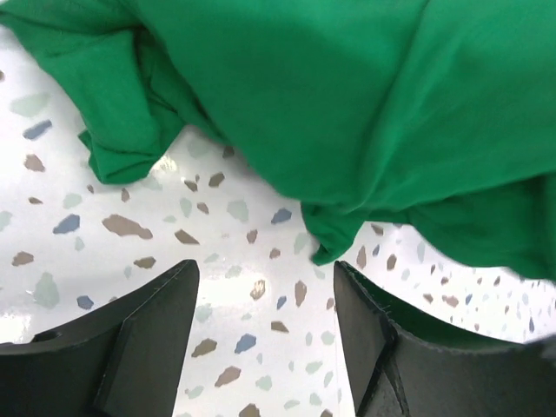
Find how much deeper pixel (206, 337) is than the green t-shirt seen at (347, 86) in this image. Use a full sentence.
The extra depth of pixel (206, 337) over the green t-shirt seen at (347, 86) is 3.9 inches.

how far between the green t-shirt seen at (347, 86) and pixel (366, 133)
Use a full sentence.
From the green t-shirt seen at (347, 86) to pixel (366, 133) it is 1.0 inches.

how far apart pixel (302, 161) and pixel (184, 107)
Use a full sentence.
Going straight from pixel (302, 161) to pixel (184, 107) covers 3.3 inches.

